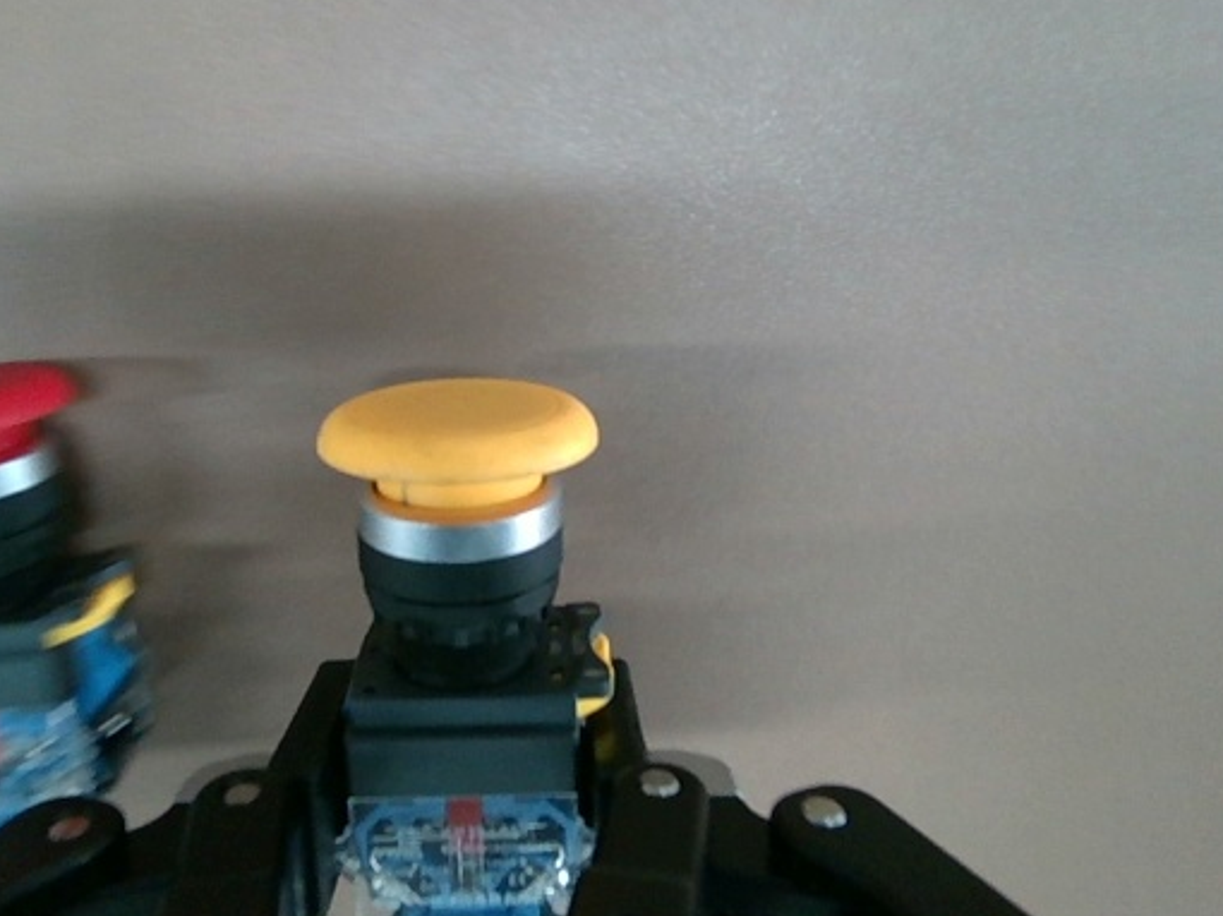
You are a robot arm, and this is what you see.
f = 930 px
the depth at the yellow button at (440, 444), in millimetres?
Roughly 129 millimetres from the viewpoint.

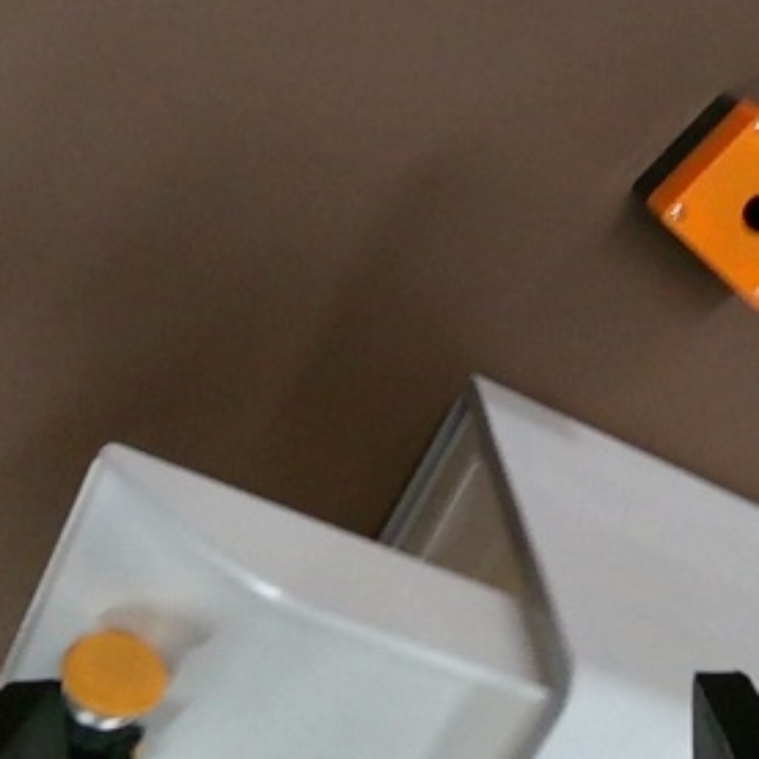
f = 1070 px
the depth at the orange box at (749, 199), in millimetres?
Roughly 552 millimetres from the viewpoint.

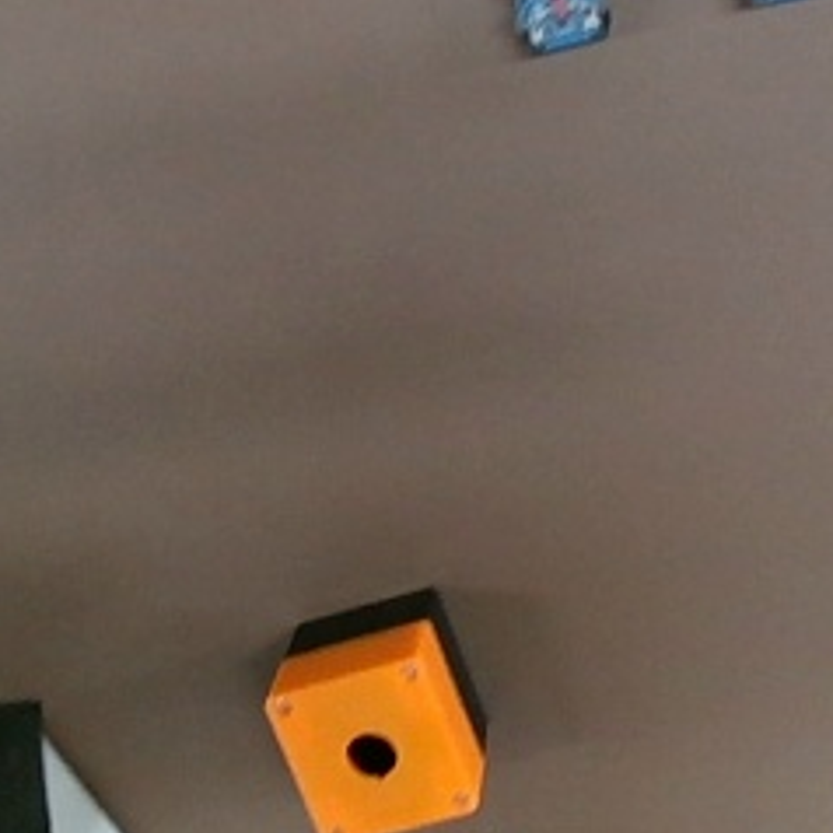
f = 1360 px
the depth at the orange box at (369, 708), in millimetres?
Roughly 585 millimetres from the viewpoint.

